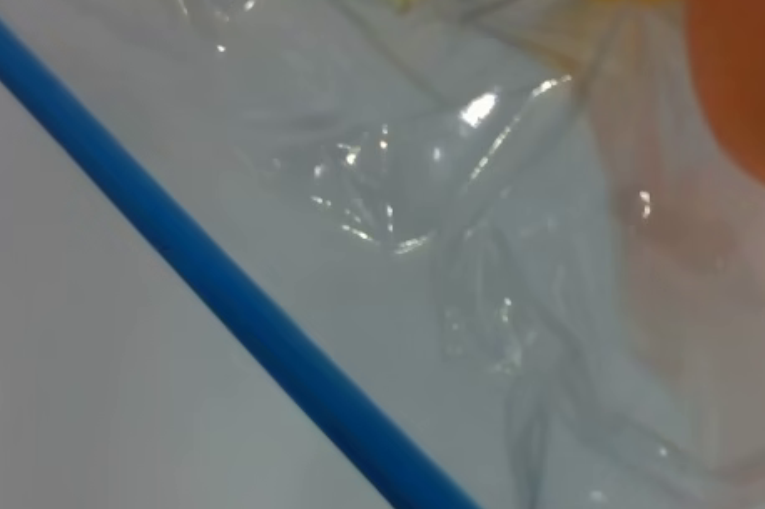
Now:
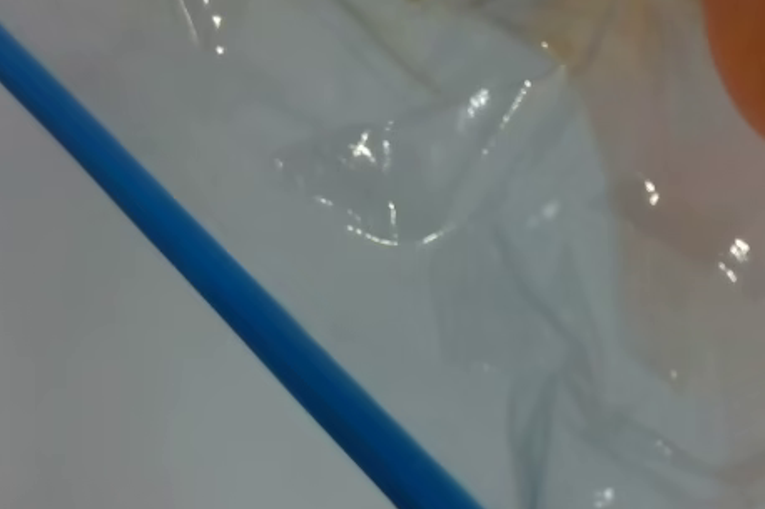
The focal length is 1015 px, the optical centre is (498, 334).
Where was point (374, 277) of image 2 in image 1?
[378, 301]
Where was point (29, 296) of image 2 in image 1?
[35, 322]
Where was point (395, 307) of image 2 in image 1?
[398, 331]
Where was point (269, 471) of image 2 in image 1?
[274, 495]
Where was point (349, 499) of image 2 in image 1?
out of view
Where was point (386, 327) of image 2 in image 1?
[390, 351]
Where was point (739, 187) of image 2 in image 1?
[738, 209]
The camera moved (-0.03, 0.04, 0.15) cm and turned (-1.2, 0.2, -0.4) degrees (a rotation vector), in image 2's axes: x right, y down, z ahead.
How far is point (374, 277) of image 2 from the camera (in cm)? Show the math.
Match in image 1: (378, 301)
Lens distortion: small
Corrected for the turn = (378, 301) rotated by (1.2, -0.2, 0.4) degrees = (375, 279)
Shift in y = 279 - 277 = 2 px, too small to triangulate
Estimated depth ≈ 29.7 cm
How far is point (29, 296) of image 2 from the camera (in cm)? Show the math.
Match in image 1: (35, 322)
Lens distortion: small
Corrected for the turn = (35, 322) rotated by (1.2, -0.2, 0.4) degrees = (31, 297)
Shift in x = 31 - 29 = 2 px, too small to triangulate
Estimated depth ≈ 36.8 cm
